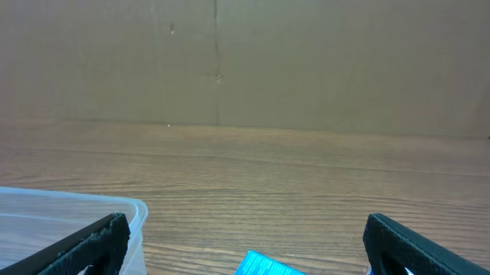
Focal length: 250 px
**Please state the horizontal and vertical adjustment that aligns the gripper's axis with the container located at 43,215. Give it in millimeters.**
left 208, down 109

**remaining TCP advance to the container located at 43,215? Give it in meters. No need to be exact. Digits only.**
0.12

